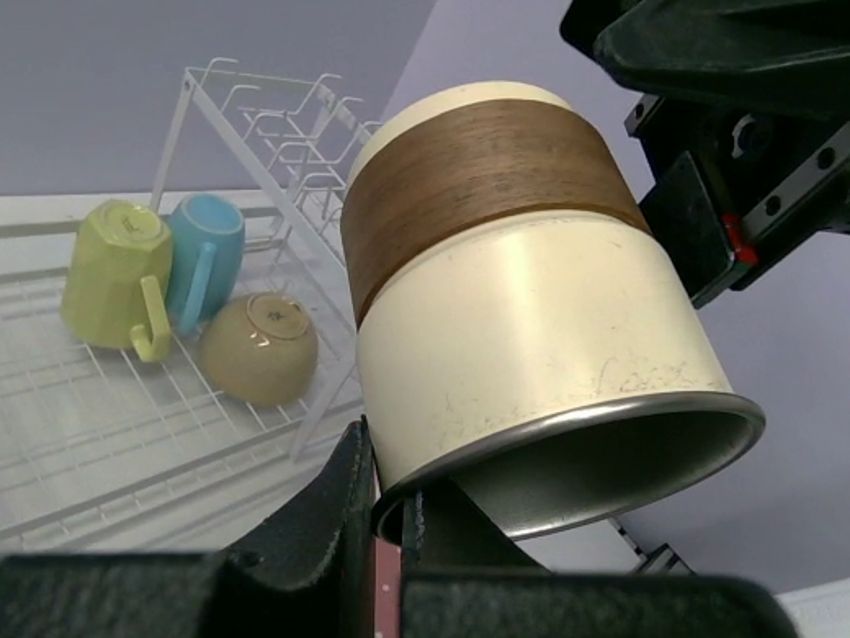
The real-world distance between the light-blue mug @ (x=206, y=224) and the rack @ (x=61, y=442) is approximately 22 centimeters.
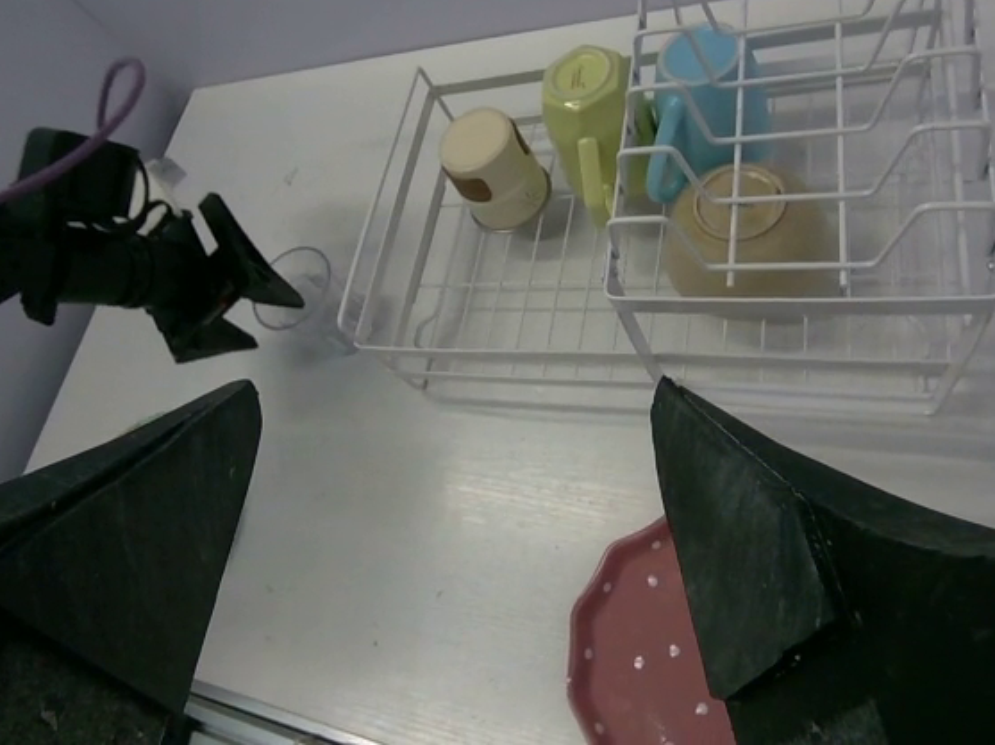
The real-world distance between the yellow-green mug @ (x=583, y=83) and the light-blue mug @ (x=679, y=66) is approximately 7 centimeters.
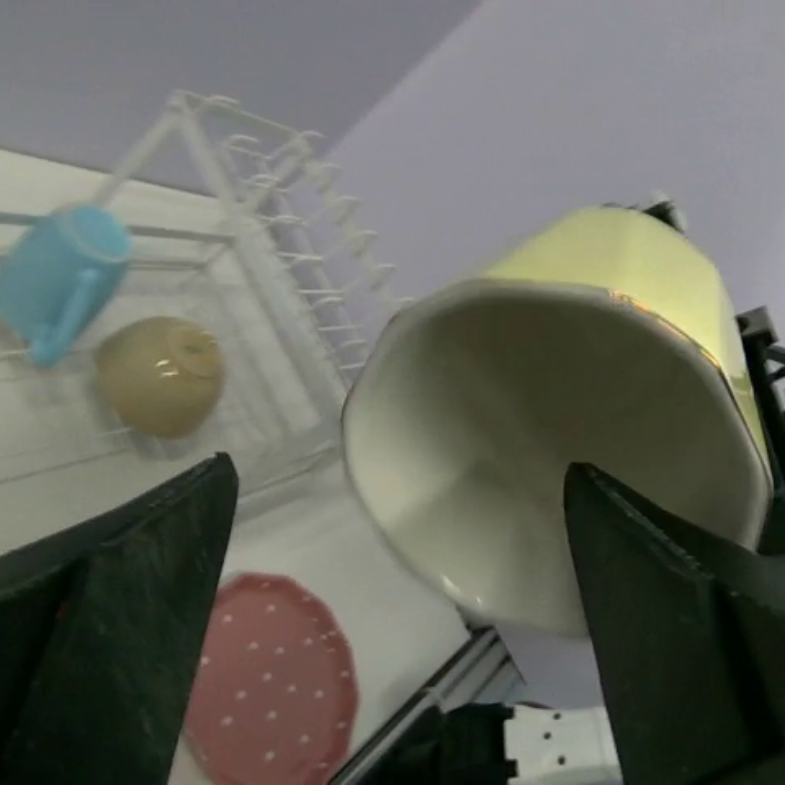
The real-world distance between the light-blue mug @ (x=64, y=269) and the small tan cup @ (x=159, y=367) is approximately 11 centimeters.
